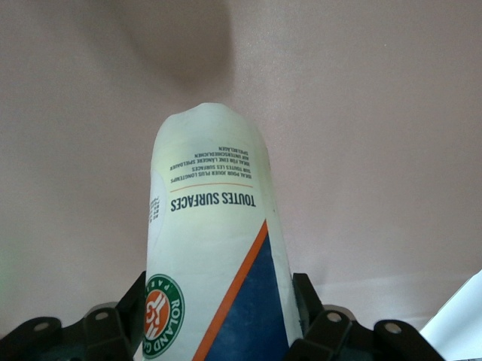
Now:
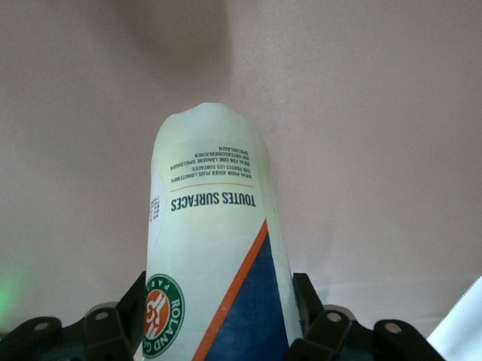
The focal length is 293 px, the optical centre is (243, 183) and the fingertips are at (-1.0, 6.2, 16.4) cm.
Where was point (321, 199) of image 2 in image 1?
[323, 197]
